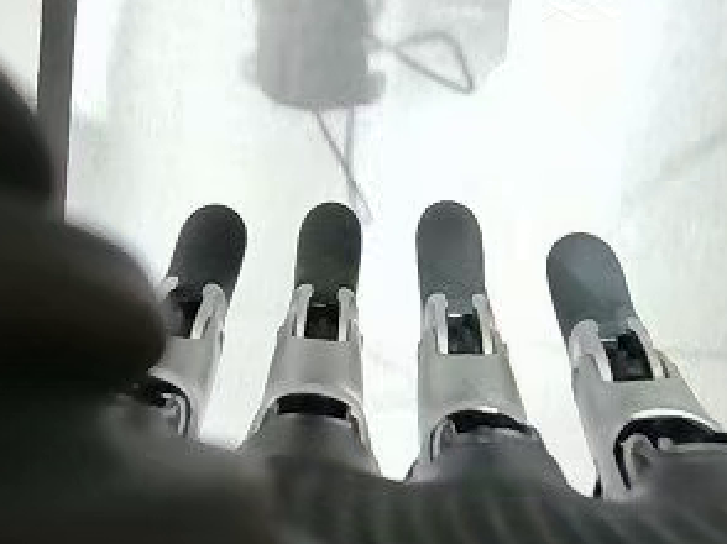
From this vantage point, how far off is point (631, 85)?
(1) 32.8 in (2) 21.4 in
2
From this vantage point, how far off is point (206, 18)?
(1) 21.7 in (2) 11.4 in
1
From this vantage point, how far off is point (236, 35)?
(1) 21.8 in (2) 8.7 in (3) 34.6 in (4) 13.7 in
1
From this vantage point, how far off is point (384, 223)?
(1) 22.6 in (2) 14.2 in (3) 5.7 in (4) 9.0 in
1
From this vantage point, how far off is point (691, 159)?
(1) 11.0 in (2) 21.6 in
2
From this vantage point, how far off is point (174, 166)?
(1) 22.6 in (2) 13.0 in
1
